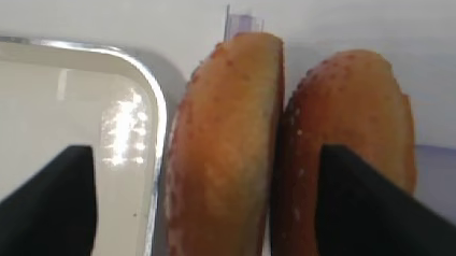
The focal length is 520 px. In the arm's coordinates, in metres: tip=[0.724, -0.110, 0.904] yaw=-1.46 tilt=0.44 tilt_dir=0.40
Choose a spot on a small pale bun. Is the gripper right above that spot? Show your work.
Small pale bun: at (219, 162)
Spot straight below the gripper: (205, 179)
Offset right in the image: about 0.003 m
Offset up in the image: about 0.004 m
Image right, in the arm's axes = (cos(yaw), sin(yaw)) = (cos(-1.46), sin(-1.46)) = (0.111, -0.994)
Image up, in the arm's axes = (-sin(yaw), cos(yaw)) = (0.994, 0.111)
Move = offset right * image right + offset up * image up = 0.003 * (0.111, -0.994) + 0.004 * (0.994, 0.111) = (0.004, -0.003) m
New position = tip + move = (0.724, -0.110) + (0.004, -0.003) = (0.728, -0.113) m
Length of the move = sqrt(0.004^2 + (-0.003)^2) = 0.005 m
Lined up (within 0.02 m)? 0.005 < 0.02, so yes
